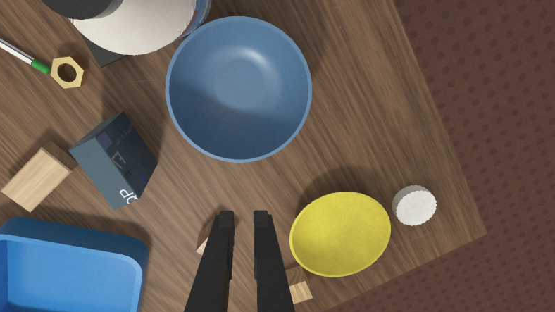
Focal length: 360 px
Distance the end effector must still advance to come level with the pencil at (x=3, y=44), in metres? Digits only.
0.202

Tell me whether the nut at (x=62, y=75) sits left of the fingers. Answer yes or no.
Yes.

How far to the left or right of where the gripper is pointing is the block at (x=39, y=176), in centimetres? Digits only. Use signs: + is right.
-20.1

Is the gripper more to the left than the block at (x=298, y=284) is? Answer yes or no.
Yes.

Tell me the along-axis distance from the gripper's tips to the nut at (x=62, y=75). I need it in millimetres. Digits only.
200

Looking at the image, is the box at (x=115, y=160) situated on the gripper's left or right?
left

